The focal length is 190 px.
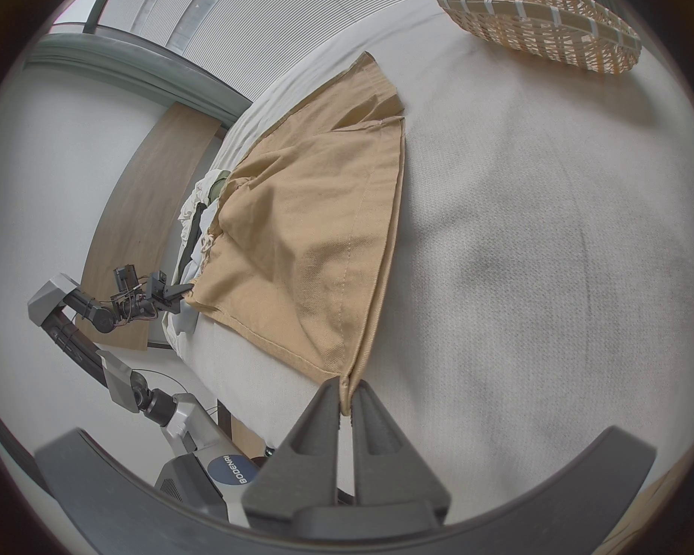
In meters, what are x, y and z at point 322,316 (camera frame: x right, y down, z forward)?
(-0.016, 0.026, 0.128)

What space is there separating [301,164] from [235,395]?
1.049 feet

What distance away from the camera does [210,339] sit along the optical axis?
32.8 centimetres

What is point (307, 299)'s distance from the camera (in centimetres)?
13.5

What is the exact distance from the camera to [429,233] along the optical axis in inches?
4.81

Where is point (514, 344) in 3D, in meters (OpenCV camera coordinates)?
(0.087, 0.034, 0.078)

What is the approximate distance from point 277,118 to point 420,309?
0.575 meters

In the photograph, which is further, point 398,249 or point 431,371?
point 398,249

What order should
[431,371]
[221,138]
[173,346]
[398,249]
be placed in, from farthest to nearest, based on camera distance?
[221,138], [173,346], [398,249], [431,371]

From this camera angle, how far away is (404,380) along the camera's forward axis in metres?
0.110

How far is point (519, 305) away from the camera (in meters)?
0.081

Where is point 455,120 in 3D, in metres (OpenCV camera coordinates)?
(0.092, -0.132, 0.122)

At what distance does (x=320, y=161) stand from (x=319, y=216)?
0.062 meters

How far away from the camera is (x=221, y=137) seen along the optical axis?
1020 mm

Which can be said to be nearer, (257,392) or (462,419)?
(462,419)

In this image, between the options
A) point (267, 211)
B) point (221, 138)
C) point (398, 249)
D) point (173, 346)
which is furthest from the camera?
point (221, 138)

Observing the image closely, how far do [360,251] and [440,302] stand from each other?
0.057m

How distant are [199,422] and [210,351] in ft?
0.636

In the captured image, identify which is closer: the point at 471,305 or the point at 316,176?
the point at 471,305

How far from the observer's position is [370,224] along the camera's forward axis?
0.386 ft

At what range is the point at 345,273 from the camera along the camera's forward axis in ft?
0.390

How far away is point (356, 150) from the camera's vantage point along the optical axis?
150 millimetres
